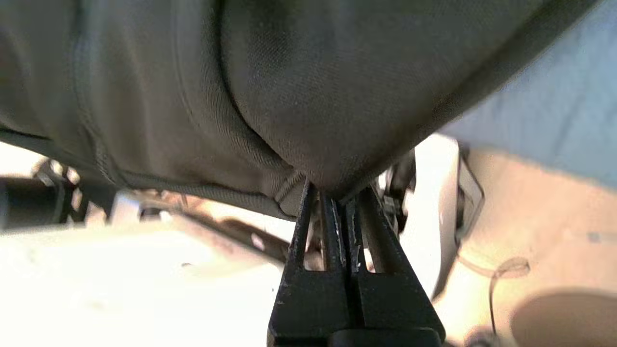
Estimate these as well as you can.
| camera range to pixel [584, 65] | 0.21 m |
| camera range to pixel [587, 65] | 0.21 m |
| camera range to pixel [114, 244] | 0.28 m |
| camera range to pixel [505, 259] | 0.91 m |
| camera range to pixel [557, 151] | 0.25 m |
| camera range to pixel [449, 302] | 1.05 m |
